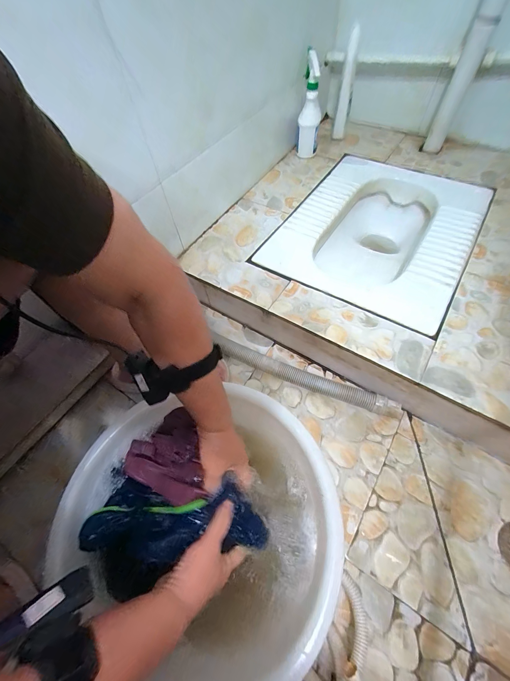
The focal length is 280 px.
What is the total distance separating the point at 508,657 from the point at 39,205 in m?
0.759

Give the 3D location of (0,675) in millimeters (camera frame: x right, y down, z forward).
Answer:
(-176, 231, 193)

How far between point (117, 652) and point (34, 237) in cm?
34.4

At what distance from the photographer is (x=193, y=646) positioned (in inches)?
13.33

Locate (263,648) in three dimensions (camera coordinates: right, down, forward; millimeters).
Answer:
(10, 347, 315)

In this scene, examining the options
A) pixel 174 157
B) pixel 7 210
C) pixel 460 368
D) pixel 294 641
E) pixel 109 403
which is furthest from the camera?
pixel 109 403

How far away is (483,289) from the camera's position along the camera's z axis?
55.7cm

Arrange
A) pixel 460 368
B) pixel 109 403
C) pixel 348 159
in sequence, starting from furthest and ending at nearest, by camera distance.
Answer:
1. pixel 348 159
2. pixel 109 403
3. pixel 460 368

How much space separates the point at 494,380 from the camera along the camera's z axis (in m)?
0.455

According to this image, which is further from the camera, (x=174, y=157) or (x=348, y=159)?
(x=348, y=159)

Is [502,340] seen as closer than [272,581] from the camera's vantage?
No

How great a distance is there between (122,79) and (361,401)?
65.2cm

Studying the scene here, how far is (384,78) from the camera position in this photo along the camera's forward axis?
742mm

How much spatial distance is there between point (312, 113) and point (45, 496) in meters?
1.103

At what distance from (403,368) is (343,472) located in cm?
21.2

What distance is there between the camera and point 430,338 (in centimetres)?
50.8

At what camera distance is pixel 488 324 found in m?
0.515

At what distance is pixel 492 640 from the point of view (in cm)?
38.8

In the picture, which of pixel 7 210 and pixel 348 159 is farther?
pixel 348 159

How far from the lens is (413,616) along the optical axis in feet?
1.329

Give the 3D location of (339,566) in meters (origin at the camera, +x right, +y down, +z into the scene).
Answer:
(0.105, 0.278, 0.345)

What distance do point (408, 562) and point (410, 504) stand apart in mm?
81

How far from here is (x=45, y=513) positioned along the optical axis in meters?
0.497
